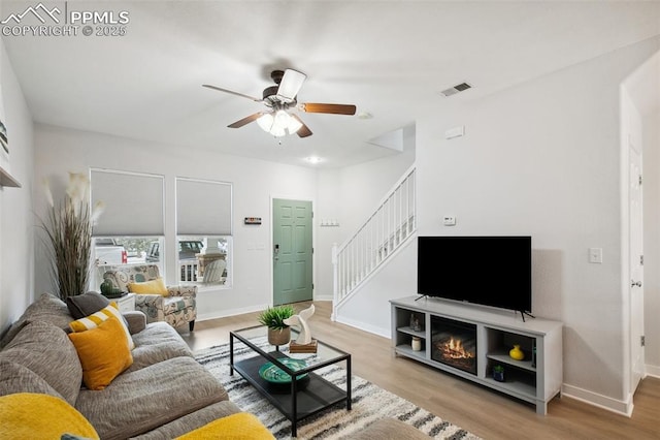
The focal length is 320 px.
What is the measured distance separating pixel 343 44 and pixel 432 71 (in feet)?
2.86

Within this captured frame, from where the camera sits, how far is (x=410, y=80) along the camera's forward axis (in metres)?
2.87

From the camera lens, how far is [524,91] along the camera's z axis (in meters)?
2.93

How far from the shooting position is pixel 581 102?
8.62 feet

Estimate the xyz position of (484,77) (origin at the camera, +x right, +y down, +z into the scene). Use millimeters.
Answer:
(1354, -1246, 2828)

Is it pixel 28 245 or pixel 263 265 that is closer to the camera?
pixel 28 245

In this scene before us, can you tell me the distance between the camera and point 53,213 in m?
3.92

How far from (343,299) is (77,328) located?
10.9ft

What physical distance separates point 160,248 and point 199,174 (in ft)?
4.20

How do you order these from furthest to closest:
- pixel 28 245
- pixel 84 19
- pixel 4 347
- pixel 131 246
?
pixel 131 246, pixel 28 245, pixel 84 19, pixel 4 347

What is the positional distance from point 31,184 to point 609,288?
5683 millimetres

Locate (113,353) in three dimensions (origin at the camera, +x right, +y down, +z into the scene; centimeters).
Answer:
(-138, 85, 206)

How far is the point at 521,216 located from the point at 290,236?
4.22 m

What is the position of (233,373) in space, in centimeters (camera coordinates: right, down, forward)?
(-91, 145, 304)

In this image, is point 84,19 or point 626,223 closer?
point 84,19

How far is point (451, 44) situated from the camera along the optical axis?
7.61 feet

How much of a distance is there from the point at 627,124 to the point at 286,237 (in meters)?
5.00

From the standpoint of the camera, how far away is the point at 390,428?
1421 mm

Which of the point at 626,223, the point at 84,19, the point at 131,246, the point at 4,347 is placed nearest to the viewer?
the point at 4,347

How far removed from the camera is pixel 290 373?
2.15 m

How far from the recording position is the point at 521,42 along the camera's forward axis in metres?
2.31

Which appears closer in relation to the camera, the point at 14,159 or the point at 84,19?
the point at 84,19

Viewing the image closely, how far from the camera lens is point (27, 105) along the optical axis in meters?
3.34
